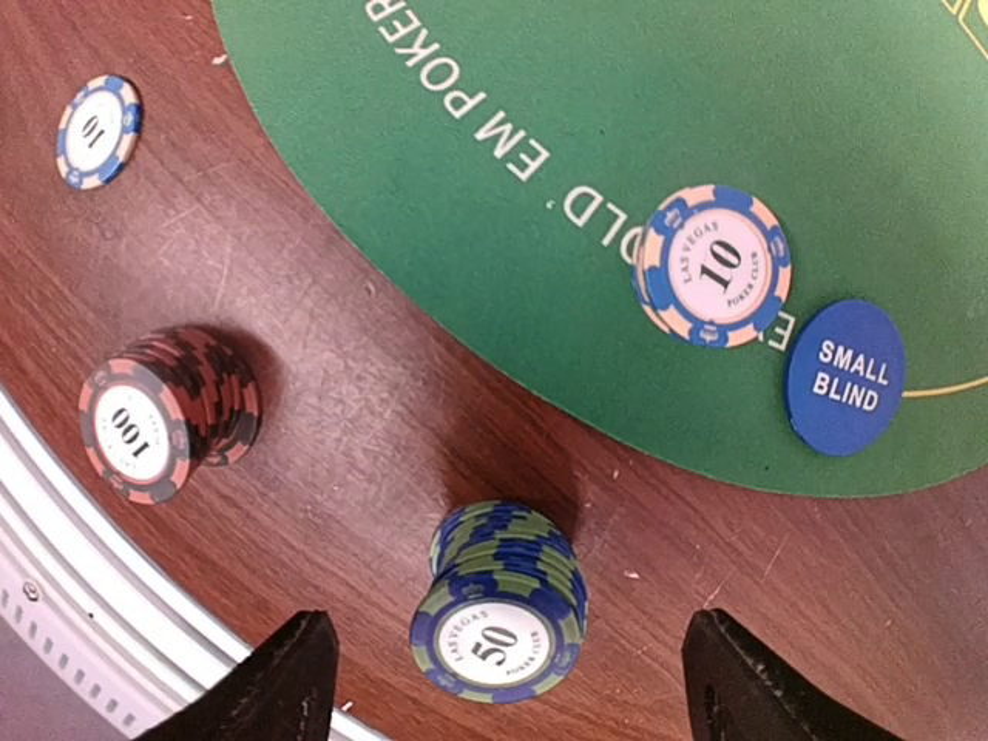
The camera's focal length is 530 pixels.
Which way does the single chip @ (98, 130) slide in the picture if it's pulled away from the blue small-blind button @ (845, 375), right or left? left
Which way does the single chip @ (98, 130) slide in the picture if it's pulled away from the blue small-blind button @ (845, 375), right or left? left
If objects were handed over in order from the top of the image to the bottom, which of the single chip @ (98, 130) or the blue small-blind button @ (845, 375) would be handed over last? the blue small-blind button
